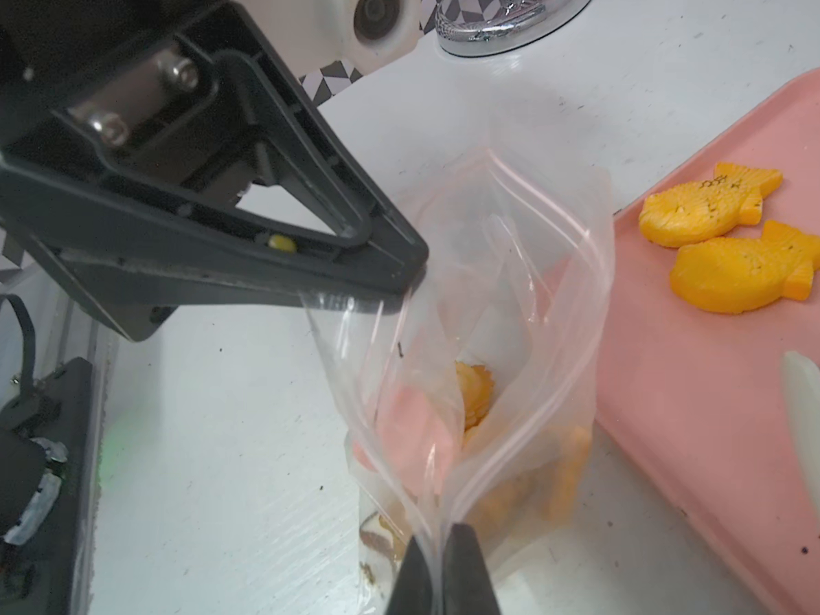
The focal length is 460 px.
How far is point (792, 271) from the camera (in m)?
0.182
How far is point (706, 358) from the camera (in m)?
0.183
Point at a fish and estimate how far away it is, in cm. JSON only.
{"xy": [692, 211], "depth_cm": 20.6}
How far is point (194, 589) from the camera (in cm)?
20.1
